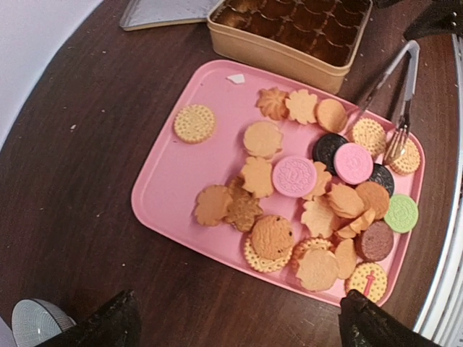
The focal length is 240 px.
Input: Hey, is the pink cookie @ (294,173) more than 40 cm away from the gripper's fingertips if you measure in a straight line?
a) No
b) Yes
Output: a) No
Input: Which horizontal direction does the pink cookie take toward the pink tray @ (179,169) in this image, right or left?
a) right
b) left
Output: b) left
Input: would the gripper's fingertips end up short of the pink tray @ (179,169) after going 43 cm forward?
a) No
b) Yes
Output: a) No
